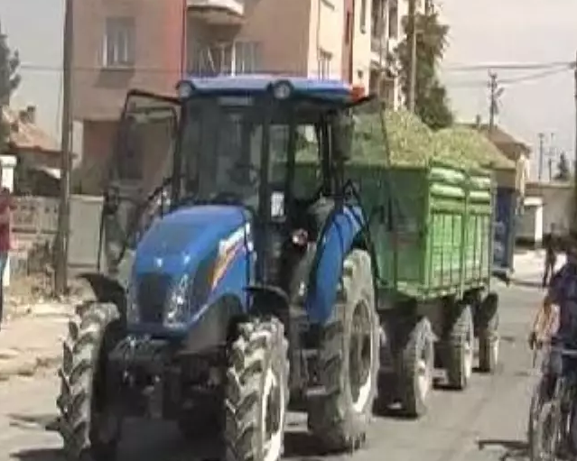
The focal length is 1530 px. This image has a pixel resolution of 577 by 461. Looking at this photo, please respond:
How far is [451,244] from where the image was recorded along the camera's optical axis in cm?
1635

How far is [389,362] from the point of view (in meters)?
14.7

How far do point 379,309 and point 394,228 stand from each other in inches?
33.9

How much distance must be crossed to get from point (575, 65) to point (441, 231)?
2267 inches

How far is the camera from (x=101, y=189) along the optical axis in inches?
477

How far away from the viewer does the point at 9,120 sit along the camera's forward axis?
5260 cm

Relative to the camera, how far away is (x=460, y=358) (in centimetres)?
1747

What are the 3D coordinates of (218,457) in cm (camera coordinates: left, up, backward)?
(53, -173, -1159)

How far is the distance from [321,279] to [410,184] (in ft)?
11.2

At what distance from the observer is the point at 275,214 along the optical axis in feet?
37.3

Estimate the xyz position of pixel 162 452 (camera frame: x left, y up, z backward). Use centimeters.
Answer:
(97, -172, -1173)

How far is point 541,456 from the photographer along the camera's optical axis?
1075cm

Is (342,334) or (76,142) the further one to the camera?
(76,142)

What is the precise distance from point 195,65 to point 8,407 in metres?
37.7

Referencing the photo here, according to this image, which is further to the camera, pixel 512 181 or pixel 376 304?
pixel 512 181

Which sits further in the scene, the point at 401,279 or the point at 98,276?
the point at 401,279

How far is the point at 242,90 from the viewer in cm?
1158

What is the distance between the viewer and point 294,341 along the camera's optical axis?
11.3 metres

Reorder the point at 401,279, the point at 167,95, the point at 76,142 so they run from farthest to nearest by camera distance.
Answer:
the point at 76,142
the point at 401,279
the point at 167,95

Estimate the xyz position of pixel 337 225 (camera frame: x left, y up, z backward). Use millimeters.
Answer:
(-379, 42, -11993)

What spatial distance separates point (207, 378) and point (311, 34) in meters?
43.6

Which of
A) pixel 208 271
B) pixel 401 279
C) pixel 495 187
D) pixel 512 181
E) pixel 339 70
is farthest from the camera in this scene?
pixel 339 70

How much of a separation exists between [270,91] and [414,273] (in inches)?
143
